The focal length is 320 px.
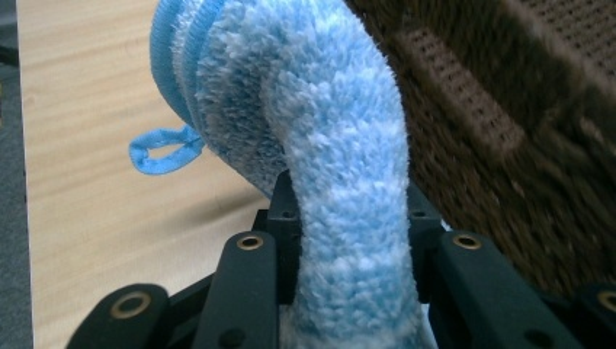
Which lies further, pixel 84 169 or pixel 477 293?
pixel 84 169

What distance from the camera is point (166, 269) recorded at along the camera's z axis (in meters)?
0.173

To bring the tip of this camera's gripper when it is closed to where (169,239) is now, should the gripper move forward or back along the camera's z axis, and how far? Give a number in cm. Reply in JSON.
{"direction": "forward", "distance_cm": 6.7}

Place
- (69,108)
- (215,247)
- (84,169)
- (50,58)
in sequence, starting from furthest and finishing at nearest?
(50,58) → (69,108) → (84,169) → (215,247)

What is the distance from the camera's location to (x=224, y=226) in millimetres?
186

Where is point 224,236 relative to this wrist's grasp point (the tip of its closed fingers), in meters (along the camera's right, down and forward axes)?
(-0.058, 0.028, 0.069)

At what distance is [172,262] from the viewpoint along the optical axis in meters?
0.175

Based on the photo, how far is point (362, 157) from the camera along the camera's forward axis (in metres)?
0.071

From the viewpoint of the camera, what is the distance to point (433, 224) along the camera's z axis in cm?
7.8

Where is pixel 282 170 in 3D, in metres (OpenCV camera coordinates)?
(-0.008, -0.001, 0.100)

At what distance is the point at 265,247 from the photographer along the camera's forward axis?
7.2cm

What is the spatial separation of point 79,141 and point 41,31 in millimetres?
126

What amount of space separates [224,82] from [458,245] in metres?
0.068

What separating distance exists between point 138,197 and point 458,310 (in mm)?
187

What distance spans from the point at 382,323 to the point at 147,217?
16.4 centimetres

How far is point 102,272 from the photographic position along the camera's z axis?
0.171 metres

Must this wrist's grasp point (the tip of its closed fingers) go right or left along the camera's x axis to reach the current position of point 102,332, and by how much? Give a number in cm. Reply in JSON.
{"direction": "left", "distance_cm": 4.4}

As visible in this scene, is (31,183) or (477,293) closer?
(477,293)

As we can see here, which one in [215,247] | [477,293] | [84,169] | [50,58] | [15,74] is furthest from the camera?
[15,74]

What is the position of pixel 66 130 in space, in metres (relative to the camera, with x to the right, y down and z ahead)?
(-0.166, -0.031, 0.214)

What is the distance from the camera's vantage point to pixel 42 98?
226mm

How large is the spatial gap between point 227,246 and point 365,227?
3.2cm

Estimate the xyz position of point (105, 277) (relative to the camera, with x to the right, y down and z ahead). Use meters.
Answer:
(-0.110, 0.056, 0.170)

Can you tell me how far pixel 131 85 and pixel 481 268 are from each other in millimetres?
254

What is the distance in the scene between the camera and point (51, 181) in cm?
19.6

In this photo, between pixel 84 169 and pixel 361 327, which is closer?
pixel 361 327

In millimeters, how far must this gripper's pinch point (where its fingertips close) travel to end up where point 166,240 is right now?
117
